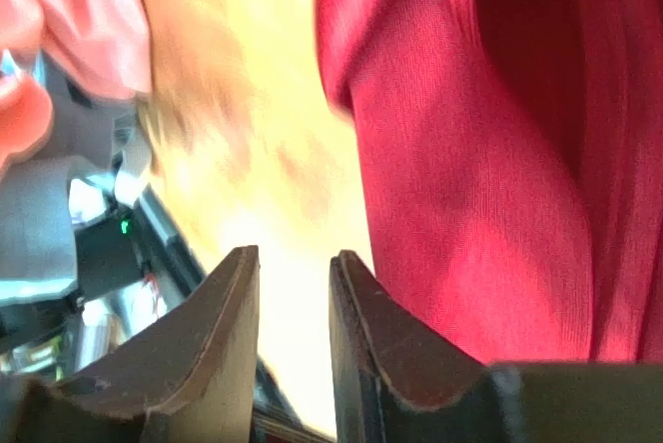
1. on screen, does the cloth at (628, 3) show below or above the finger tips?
above
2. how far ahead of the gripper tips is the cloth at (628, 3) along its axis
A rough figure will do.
about 0.01m
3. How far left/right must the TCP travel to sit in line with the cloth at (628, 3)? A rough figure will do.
right by 0.06m
